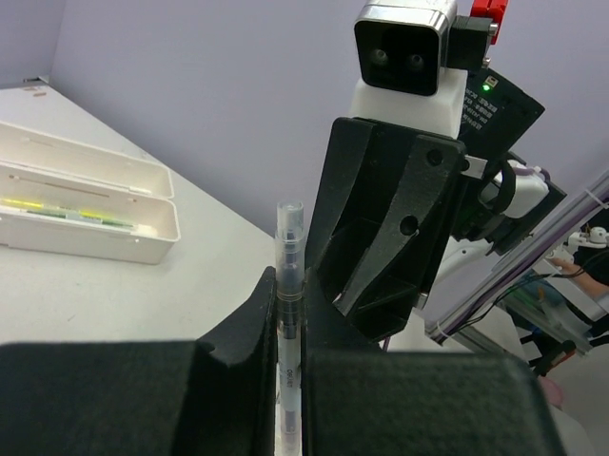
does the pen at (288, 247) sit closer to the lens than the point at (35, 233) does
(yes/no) yes
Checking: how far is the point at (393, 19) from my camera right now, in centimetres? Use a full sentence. The camera sees the point at (393, 19) at a depth of 15.9 centimetres.
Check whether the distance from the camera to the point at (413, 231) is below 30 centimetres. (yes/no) yes
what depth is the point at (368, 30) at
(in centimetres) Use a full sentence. Measured from the camera, the point at (368, 30) is 16.7 centimetres away.
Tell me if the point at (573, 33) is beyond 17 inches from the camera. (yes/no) yes
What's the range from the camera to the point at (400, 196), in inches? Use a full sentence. The point at (400, 196) has a depth from the camera of 6.7 inches.
